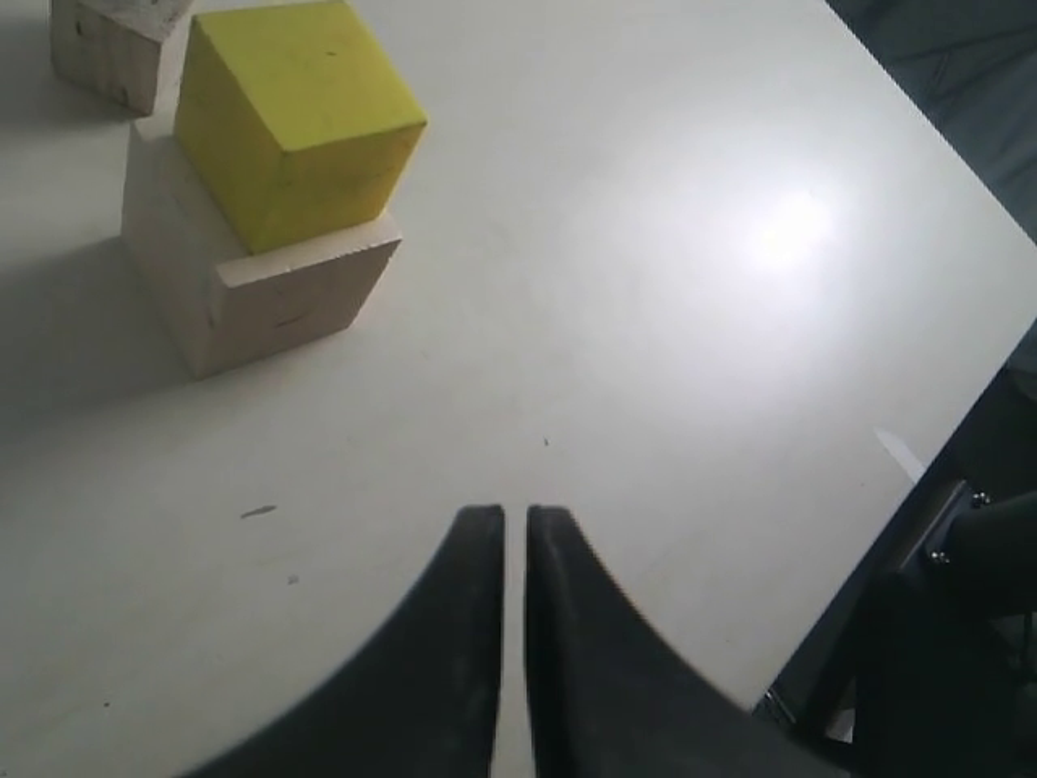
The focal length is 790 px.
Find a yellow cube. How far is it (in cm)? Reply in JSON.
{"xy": [300, 125], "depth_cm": 26.3}
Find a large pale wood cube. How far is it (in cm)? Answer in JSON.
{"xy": [235, 307], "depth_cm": 30.8}
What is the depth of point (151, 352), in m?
0.349
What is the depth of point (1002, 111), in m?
2.274
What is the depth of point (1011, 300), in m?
0.717
